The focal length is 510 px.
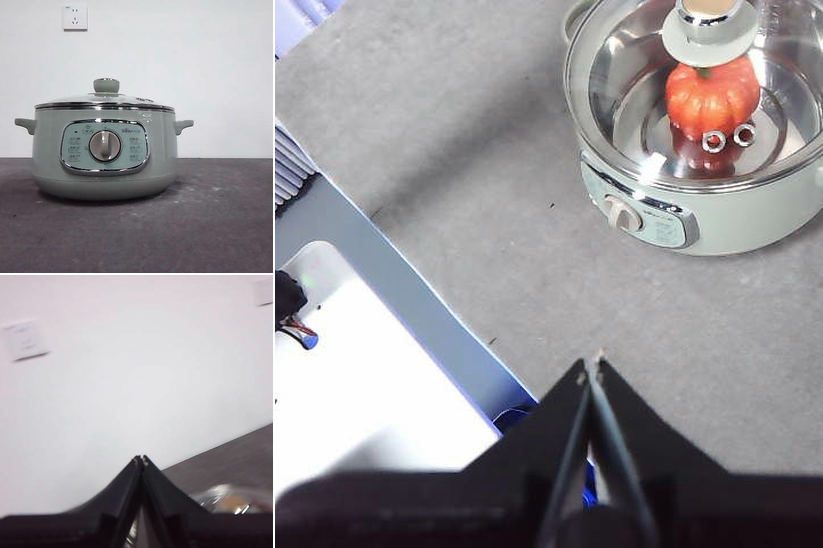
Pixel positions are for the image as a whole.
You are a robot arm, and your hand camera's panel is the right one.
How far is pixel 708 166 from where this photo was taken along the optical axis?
0.479 m

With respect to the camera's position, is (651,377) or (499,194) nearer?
(651,377)

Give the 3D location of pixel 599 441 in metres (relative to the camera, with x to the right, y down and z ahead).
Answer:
(0.011, 0.035, 0.108)

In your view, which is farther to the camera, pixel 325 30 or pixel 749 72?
pixel 325 30

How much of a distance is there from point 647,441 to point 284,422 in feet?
1.811

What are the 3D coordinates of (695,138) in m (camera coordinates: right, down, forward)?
(0.133, -0.123, 0.460)

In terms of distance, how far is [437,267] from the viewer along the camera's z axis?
56.8cm

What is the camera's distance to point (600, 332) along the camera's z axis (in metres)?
0.491

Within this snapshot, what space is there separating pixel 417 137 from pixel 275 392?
32.5 cm

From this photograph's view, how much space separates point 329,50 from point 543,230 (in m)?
0.448

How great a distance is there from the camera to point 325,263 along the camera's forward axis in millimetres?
609

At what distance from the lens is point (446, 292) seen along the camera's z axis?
55.4 cm

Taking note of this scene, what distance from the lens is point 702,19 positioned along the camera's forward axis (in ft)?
1.154

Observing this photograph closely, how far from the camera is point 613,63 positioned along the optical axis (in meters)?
0.481

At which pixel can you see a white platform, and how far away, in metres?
(342,400), 0.536 metres

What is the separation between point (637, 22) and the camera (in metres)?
0.468

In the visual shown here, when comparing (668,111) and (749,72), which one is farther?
(668,111)

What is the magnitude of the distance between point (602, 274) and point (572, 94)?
0.573 ft
